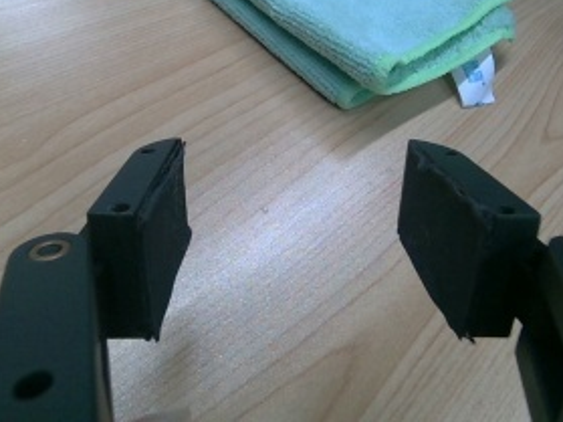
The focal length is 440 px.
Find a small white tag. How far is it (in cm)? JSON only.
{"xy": [473, 73], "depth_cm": 20.5}
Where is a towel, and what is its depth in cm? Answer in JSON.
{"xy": [368, 13], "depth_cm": 19.7}
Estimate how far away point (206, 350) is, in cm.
12.6
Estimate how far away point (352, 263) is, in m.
0.149
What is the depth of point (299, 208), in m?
0.159
